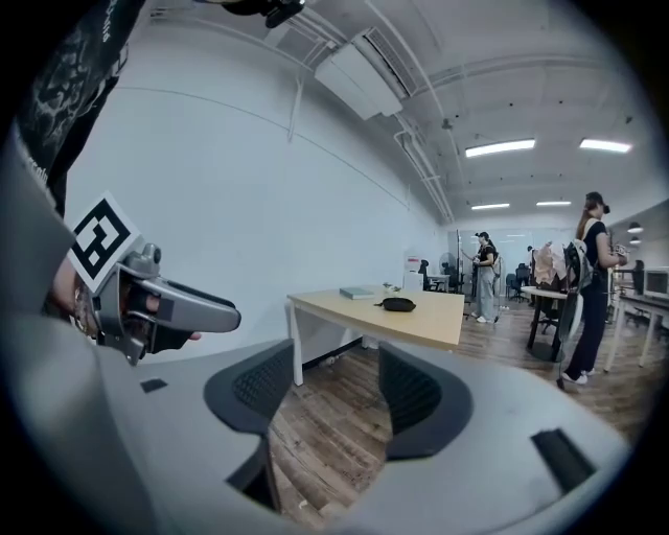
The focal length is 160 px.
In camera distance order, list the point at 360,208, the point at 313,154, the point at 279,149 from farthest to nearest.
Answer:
the point at 360,208 → the point at 313,154 → the point at 279,149

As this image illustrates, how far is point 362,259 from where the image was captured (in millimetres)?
1849

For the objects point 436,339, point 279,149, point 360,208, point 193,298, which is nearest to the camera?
point 193,298

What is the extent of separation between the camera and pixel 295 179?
122.2cm

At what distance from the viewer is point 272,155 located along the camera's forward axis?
1.066 m

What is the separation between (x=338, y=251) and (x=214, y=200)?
3.700 feet

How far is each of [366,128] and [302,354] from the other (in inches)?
124.41

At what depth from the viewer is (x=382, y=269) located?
2.180 metres

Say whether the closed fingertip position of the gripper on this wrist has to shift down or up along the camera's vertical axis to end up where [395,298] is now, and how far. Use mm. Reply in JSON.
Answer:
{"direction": "down", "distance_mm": 146}

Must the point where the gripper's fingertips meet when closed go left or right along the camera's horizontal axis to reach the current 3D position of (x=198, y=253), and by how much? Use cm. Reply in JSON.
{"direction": "left", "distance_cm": 81.1}

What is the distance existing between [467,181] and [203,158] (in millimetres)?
6150

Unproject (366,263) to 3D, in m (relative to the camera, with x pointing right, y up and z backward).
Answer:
(0.385, -0.002, -1.905)

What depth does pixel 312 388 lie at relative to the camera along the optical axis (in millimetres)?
1060

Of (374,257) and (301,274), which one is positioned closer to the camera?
(301,274)

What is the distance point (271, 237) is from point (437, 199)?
13.715 feet

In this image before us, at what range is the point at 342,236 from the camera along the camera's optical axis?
1614mm

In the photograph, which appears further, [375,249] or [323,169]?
[375,249]

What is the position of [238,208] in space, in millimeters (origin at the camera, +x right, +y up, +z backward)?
(-644, 371, -928)

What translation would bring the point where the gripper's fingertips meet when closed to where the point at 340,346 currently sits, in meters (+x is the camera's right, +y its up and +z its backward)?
(0.064, -0.853, -1.496)

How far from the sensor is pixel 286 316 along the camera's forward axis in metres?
1.179

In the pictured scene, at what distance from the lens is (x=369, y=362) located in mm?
1451

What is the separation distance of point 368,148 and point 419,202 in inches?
89.73

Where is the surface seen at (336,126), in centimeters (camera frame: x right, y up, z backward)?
(1.3, 165.8, -155.2)

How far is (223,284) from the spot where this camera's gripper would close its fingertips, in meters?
1.033

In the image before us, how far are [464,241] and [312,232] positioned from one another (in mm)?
5533

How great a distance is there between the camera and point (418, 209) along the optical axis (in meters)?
3.484

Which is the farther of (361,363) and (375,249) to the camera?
(375,249)
